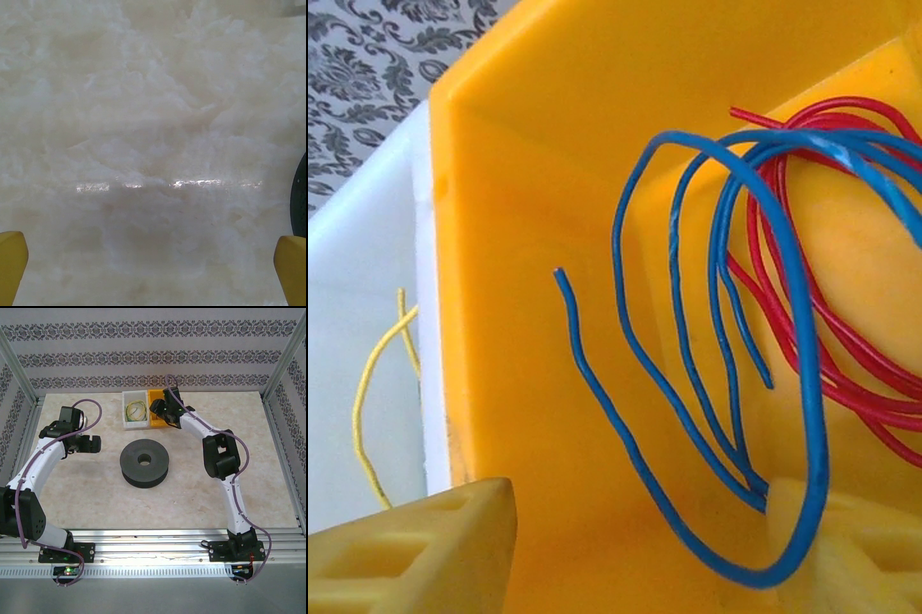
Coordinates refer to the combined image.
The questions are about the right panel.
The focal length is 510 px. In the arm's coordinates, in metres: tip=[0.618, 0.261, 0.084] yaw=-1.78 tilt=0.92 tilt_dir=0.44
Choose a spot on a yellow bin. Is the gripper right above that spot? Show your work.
Yellow bin: pixel (536, 154)
Spot straight below the gripper: (776, 479)
Offset right in the picture ~ -0.044 m
Offset up in the picture ~ 0.092 m
Picture right, in the arm's axes = (cos(yaw), sin(yaw)) = (cos(-1.78), sin(-1.78)) = (-0.208, -0.978)
Picture up, in the arm's axes = (-sin(yaw), cos(yaw)) = (0.978, -0.208)
Move = offset right * picture right + offset up * picture up = -0.044 * (-0.208, -0.978) + 0.092 * (0.978, -0.208) = (0.099, 0.024) m
New position = tip + move = (0.618, 0.261) + (0.099, 0.024) = (0.717, 0.285) m
Length of the move = sqrt(0.099**2 + 0.024**2) = 0.102 m
Lined up (within 0.02 m)? 0.102 >= 0.02, so no
